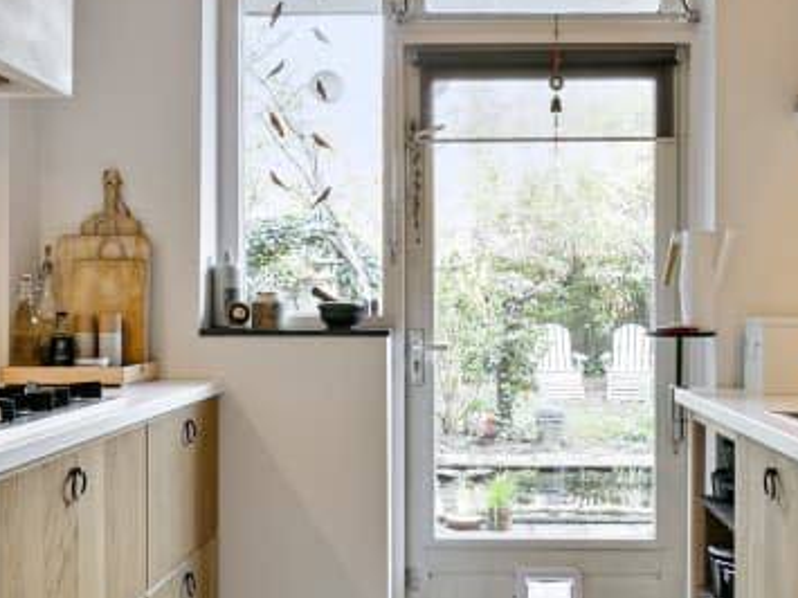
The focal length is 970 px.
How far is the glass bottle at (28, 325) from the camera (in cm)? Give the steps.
Endpoints: (33, 274), (23, 365)
Actual size ≈ 26.7 cm
Size in the image = √((33 - 23)² + (365 - 274)²) = 92 px
Depth = focal length × actual size / size in the image = 970 × 26.7 / 92 = 281.5 cm
